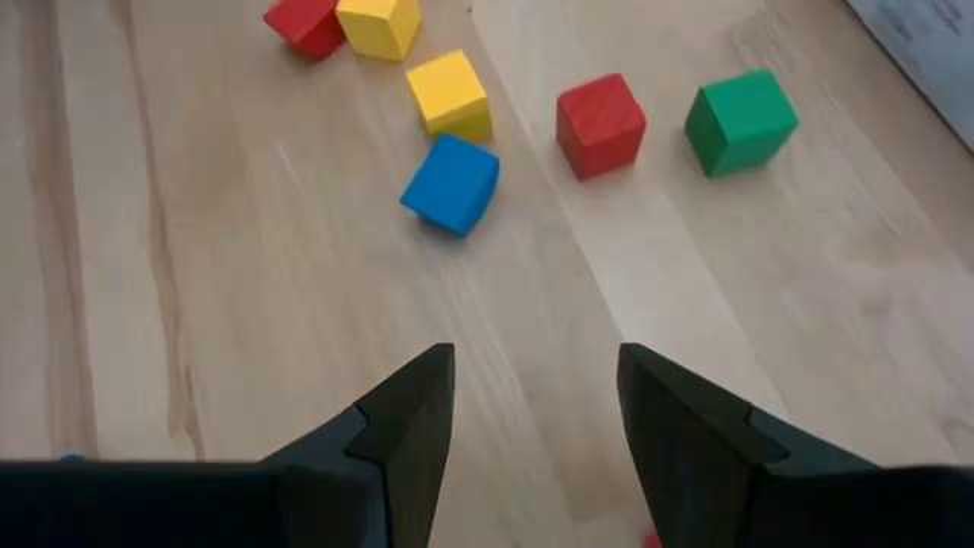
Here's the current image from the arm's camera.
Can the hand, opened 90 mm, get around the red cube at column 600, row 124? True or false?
True
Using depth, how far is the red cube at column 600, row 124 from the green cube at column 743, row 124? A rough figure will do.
57 mm
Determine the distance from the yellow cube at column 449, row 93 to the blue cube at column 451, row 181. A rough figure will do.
41 mm
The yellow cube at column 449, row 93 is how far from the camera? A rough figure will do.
220 mm
